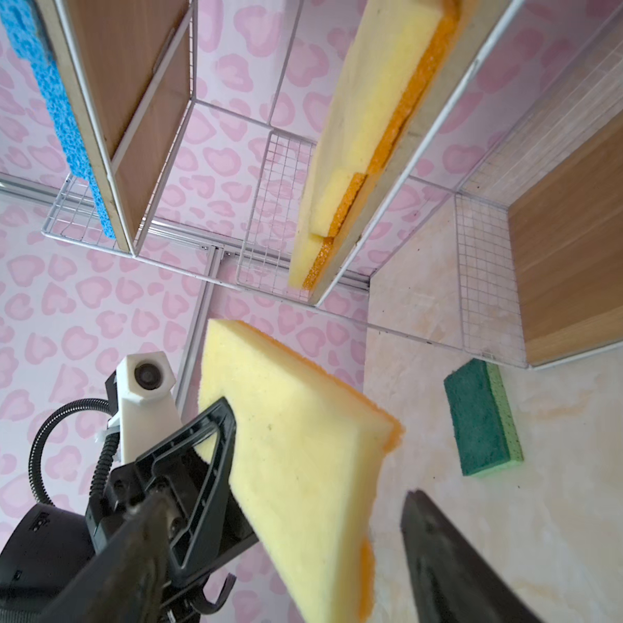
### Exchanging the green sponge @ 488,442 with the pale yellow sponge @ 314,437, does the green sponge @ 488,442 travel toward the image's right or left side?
Left.

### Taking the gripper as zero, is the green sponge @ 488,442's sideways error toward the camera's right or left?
Right.

